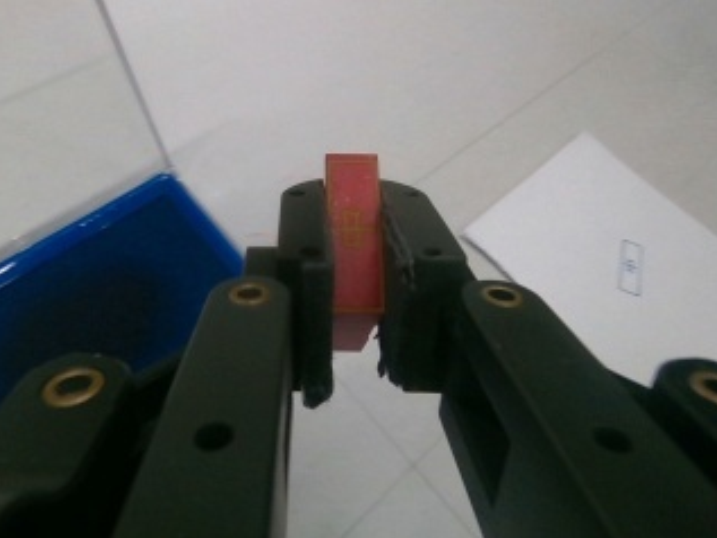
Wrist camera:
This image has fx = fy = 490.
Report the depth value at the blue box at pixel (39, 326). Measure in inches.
6.7 inches
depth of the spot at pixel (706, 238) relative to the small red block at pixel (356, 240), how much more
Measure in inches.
6.3 inches
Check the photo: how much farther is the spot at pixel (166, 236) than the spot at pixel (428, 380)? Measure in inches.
4.1 inches
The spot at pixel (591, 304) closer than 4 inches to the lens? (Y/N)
N
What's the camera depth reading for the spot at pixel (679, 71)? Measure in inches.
13.1 inches
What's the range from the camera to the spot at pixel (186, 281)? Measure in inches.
7.5 inches
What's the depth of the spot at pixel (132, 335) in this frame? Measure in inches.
6.9 inches
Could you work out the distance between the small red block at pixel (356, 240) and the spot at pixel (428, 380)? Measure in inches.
1.3 inches
